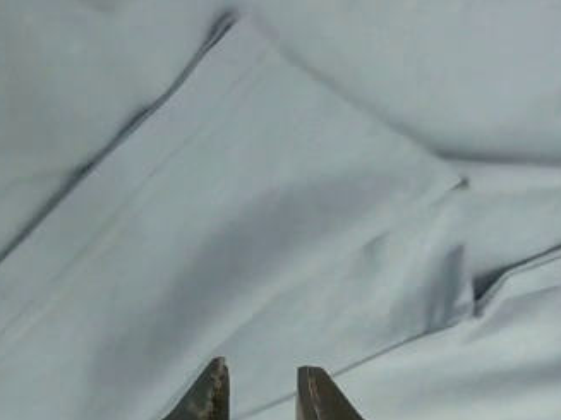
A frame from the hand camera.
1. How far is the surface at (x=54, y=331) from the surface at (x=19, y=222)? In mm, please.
around 41 millimeters
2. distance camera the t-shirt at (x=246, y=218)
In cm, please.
around 26.4 centimeters
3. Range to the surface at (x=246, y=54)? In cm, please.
around 25.5 centimeters
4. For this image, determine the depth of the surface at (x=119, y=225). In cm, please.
around 24.0 centimeters
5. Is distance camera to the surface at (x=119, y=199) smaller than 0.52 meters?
yes
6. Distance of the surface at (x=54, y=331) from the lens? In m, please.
around 0.238 meters
